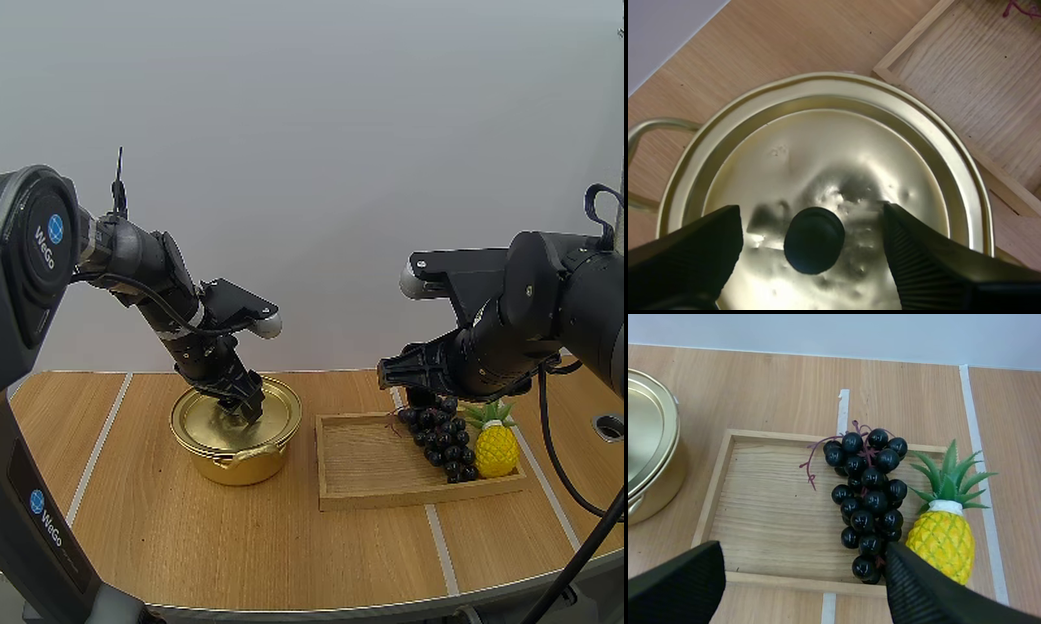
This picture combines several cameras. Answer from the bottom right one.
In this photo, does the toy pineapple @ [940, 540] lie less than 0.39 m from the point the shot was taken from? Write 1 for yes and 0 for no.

1

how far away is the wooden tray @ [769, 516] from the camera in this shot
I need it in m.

Somewhere near 0.302 m.

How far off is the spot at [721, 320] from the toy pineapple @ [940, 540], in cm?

About 37.0 cm, straight-line.

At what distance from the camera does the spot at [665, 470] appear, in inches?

Depth: 10.9 in.

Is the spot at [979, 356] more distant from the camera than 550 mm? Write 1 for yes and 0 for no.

0

